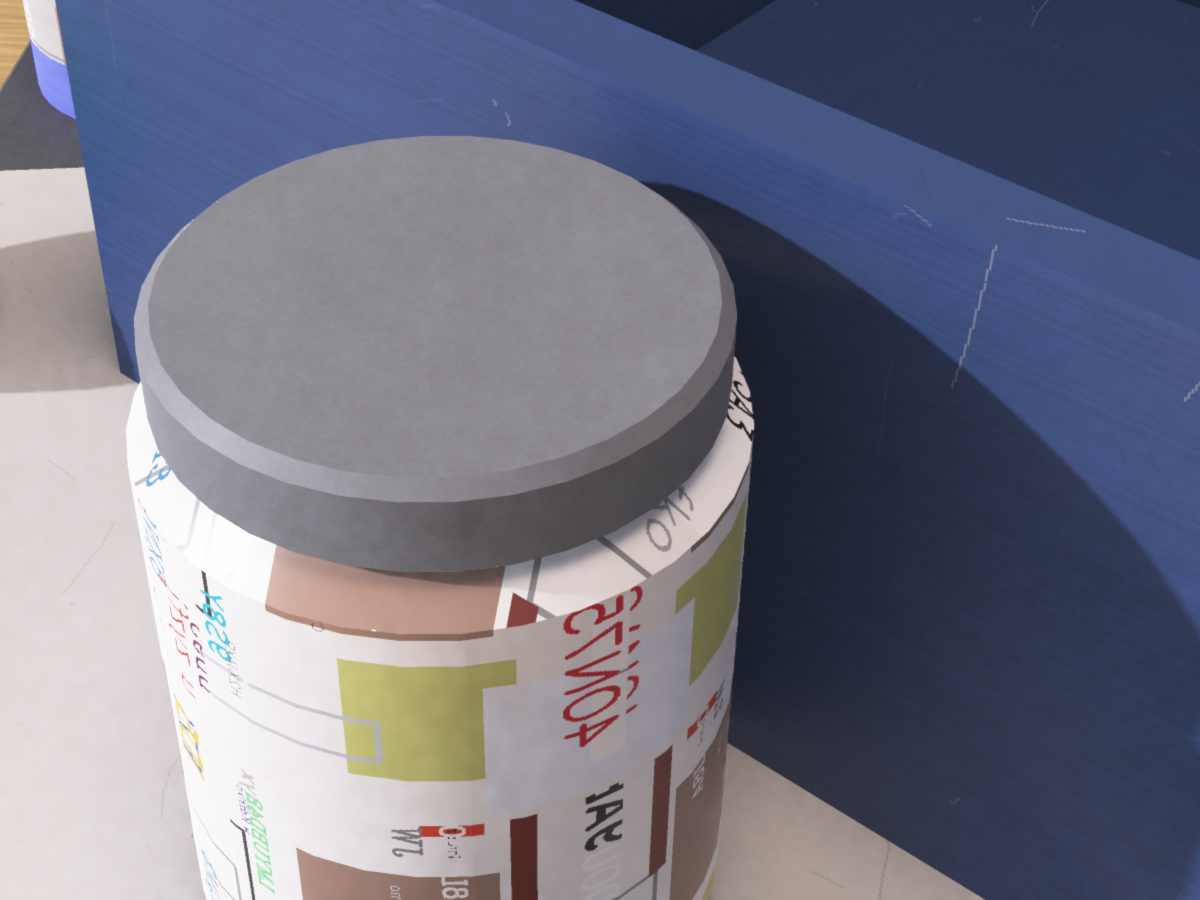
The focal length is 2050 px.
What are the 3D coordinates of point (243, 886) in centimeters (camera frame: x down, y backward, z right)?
(6.2, -29.2, -5.1)

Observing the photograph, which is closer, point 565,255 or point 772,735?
point 565,255

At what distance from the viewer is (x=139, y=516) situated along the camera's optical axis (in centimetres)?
26.5

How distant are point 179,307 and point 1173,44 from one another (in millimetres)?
354

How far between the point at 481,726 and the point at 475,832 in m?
0.02

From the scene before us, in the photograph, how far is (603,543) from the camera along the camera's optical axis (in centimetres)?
24.7

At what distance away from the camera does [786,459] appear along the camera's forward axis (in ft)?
1.00

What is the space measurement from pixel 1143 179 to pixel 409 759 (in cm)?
29.3

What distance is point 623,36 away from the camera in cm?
29.8

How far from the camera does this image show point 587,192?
27.7 centimetres

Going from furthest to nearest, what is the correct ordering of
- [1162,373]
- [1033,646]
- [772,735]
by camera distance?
[772,735] → [1033,646] → [1162,373]

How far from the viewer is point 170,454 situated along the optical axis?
250 mm

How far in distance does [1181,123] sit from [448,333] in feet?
1.00

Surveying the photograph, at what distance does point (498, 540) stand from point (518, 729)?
3.0cm

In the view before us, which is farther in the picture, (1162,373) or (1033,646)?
(1033,646)

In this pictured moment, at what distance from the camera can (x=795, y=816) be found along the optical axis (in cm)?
34.2

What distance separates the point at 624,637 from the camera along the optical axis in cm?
25.3

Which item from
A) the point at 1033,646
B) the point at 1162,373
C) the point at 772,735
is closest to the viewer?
the point at 1162,373

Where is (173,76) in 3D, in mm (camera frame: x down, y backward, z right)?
(-65, -360, -75)

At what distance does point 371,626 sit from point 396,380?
3.0 centimetres

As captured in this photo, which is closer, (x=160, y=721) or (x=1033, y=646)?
(x=1033, y=646)

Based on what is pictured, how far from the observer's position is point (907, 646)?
1.018ft

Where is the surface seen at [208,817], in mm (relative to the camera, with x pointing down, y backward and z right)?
(52, -291, -55)
